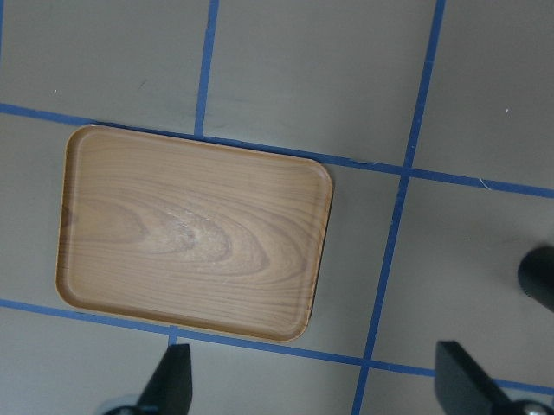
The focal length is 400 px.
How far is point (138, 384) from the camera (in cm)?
51.2
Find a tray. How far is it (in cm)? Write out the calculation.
Pixel: (183, 233)
Edges: (61, 212), (320, 254)
Span in pixels = √((320 - 61)² + (254 - 212)²) = 262 px
Actual span ≈ 31.1 cm
Depth = focal length × actual span / span in pixels = 400 × 31.1 / 262 = 47.5 cm
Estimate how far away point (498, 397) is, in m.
0.11
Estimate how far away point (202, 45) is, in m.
0.45
